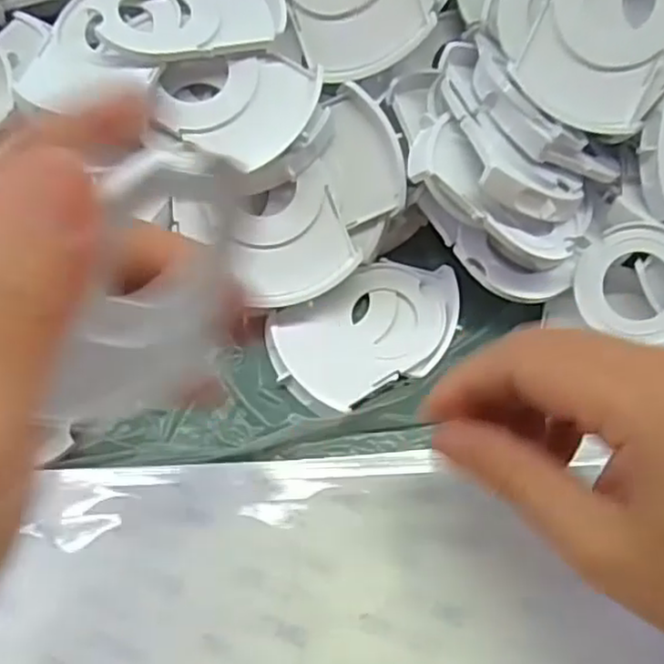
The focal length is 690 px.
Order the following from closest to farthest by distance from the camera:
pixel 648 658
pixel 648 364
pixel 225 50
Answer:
pixel 648 364 < pixel 648 658 < pixel 225 50

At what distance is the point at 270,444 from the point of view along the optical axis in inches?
11.25

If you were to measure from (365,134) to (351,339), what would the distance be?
0.297ft

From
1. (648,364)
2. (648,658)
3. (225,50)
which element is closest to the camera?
(648,364)

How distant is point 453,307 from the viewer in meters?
0.316

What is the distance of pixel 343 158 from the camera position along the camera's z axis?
0.313 metres

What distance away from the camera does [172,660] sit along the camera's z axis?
0.242m

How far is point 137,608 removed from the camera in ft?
0.820

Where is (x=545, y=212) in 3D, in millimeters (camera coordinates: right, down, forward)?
(84, -47, 285)

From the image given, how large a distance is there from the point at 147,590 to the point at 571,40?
28.1 cm

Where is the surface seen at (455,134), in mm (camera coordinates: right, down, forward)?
(50, -79, 293)

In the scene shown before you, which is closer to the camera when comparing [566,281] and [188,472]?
[188,472]

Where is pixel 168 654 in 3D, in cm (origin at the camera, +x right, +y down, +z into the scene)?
(-6.0, 11.8, 24.3)

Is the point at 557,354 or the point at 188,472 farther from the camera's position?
the point at 188,472

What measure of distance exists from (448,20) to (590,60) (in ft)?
0.226

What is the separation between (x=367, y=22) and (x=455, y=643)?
25.7 cm

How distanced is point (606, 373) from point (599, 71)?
177mm

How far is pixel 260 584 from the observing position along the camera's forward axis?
0.832ft

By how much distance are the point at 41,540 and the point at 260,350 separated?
0.392ft

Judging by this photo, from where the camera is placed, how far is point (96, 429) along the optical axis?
28.7cm

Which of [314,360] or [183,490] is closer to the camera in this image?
[183,490]

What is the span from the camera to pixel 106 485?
269mm

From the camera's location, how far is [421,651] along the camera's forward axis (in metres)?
0.245
